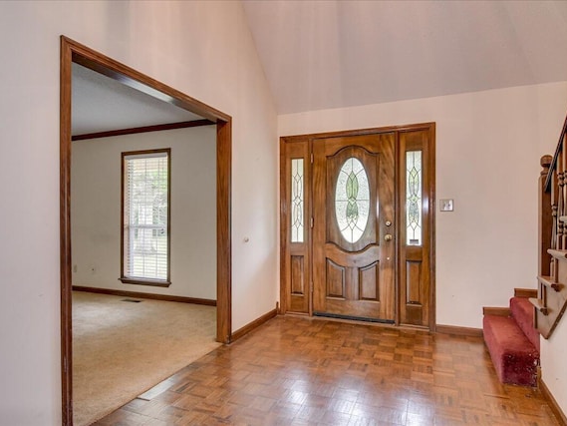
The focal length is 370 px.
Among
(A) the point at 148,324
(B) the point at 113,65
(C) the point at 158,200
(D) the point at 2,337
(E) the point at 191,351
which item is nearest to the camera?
(D) the point at 2,337

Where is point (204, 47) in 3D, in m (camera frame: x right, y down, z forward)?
(-0.64, -1.35, 3.03)

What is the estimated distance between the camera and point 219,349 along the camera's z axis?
3.21 m

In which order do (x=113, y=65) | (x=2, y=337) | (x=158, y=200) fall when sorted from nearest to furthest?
1. (x=2, y=337)
2. (x=113, y=65)
3. (x=158, y=200)

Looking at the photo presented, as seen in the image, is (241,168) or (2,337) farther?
(241,168)

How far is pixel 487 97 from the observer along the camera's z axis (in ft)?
11.7

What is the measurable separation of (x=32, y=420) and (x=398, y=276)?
3218mm

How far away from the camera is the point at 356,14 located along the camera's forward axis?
10.8 feet

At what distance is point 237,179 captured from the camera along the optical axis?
352 centimetres

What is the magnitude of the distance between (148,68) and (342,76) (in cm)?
208

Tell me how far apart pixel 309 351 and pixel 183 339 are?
1194 mm

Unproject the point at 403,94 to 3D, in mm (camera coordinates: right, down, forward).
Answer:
(1236, -1226, 3829)

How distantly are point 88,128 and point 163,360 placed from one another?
12.7 feet

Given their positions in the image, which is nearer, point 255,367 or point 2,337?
point 2,337

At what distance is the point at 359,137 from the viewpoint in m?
4.05

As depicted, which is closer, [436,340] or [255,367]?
[255,367]

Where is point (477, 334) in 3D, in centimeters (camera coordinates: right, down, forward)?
(188, 118, 358)

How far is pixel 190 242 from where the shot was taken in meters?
5.04

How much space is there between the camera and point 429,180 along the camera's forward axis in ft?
12.2

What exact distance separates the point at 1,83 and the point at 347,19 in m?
2.78

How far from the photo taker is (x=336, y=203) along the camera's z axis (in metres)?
4.14

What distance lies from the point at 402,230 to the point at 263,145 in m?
1.73

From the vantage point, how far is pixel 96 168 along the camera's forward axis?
5664 millimetres
